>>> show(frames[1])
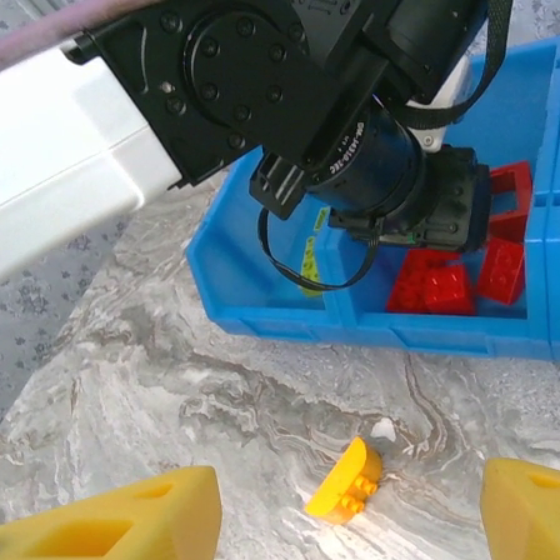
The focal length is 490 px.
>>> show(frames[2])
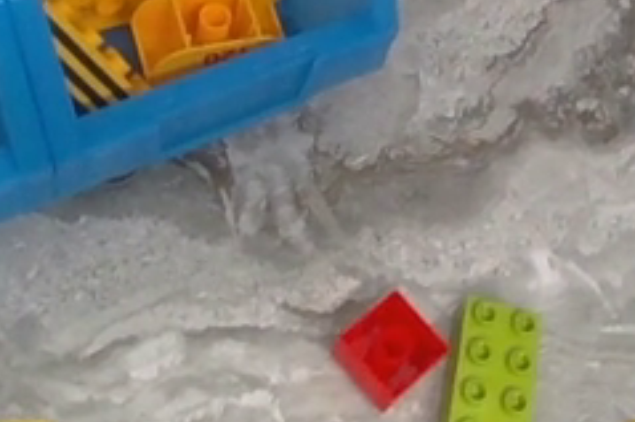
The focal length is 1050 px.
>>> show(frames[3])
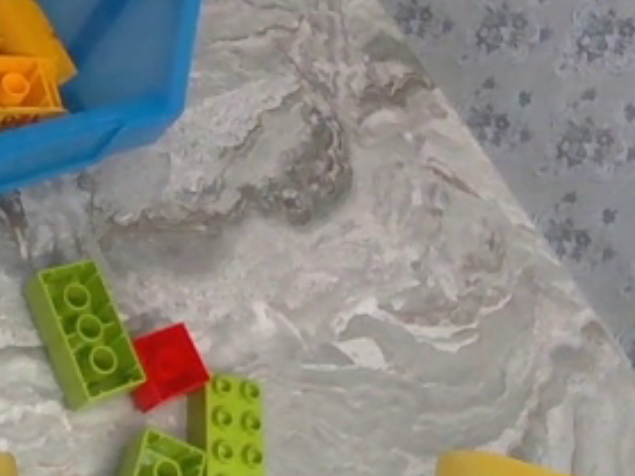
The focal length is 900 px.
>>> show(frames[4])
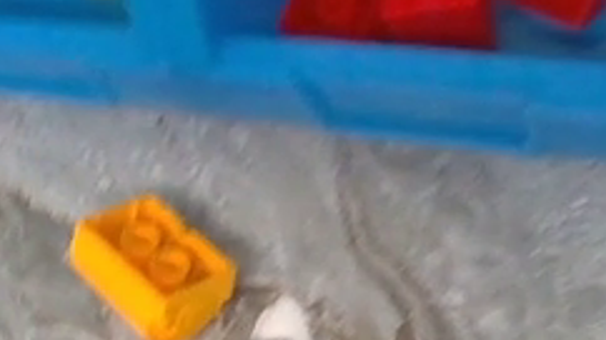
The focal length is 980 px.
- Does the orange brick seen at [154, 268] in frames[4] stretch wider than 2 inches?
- no
